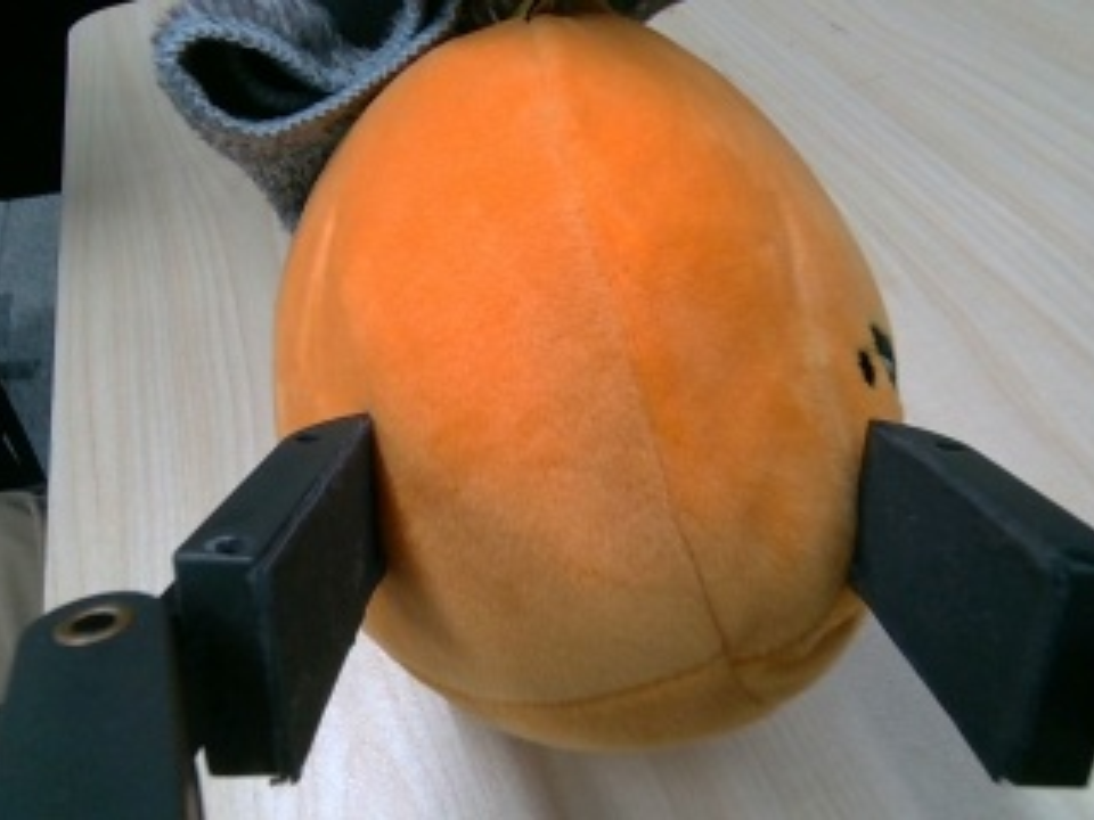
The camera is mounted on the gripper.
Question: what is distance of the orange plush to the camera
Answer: 8.5 cm.

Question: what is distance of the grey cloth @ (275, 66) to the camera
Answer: 13.2 cm.

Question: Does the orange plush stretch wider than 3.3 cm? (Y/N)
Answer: Y.

